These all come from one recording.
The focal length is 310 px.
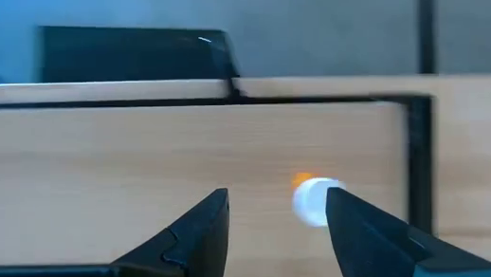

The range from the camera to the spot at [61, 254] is 245 millimeters.
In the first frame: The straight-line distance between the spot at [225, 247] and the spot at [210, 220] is 19 millimeters.
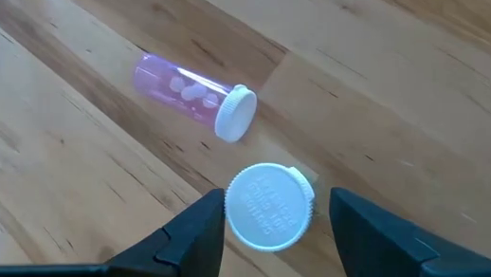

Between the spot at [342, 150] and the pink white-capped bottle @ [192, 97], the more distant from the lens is the pink white-capped bottle @ [192, 97].
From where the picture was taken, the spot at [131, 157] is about 179 millimeters away.
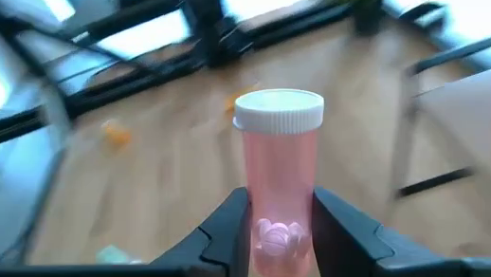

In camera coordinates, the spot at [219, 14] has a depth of 639 millimeters.
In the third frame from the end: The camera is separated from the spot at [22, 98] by 250 millimeters.
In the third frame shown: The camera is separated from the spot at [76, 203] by 514 millimeters.
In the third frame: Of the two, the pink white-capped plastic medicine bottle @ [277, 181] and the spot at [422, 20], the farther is the spot at [422, 20].
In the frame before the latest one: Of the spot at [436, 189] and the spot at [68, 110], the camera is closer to the spot at [436, 189].
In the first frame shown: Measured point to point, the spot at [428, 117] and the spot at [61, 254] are 308 millimeters apart.
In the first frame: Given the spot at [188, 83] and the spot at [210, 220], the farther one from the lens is the spot at [188, 83].
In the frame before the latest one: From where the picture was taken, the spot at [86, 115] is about 192 millimeters away.
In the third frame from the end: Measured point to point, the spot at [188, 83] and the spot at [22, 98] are 134 millimeters apart.
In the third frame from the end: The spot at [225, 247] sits 91 millimeters from the camera.
